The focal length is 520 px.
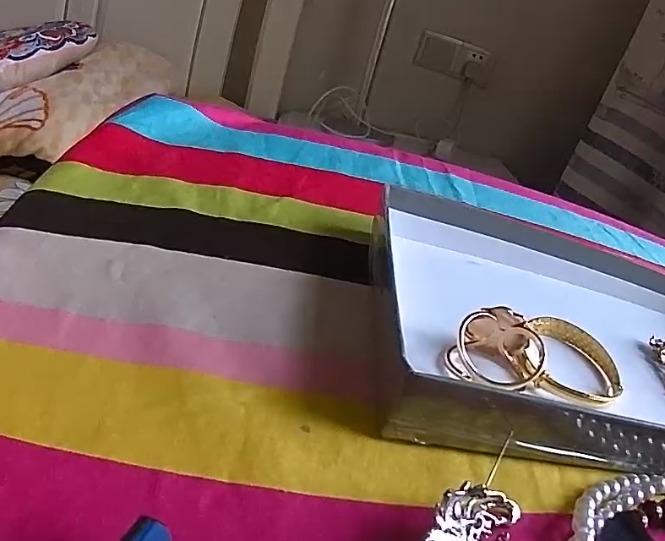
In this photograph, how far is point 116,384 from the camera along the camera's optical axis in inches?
6.91

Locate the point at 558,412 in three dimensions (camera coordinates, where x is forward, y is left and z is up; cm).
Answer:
(16.8, -8.1, -4.9)

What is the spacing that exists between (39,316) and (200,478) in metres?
0.107

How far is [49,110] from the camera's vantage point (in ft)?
2.251

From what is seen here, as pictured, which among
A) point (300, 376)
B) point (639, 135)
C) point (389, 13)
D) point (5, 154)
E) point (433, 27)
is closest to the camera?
point (300, 376)

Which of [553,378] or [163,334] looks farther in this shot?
[553,378]

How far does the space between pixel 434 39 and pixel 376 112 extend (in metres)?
0.212

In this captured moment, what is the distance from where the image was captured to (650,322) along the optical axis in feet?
1.034

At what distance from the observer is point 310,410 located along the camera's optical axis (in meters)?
0.185

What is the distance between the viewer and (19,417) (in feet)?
0.501

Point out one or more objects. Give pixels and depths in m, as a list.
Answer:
- striped blanket [93,412]: 0.162 m
- silver brooch [469,534]: 0.140 m

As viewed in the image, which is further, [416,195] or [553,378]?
[416,195]

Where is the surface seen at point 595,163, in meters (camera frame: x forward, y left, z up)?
(0.887, -0.485, 0.222)

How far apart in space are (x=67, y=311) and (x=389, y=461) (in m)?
0.147

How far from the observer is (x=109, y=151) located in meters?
0.348

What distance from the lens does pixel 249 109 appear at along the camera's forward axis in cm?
108.7

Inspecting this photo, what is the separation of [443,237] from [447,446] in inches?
6.43

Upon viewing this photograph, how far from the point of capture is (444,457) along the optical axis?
17.7 cm
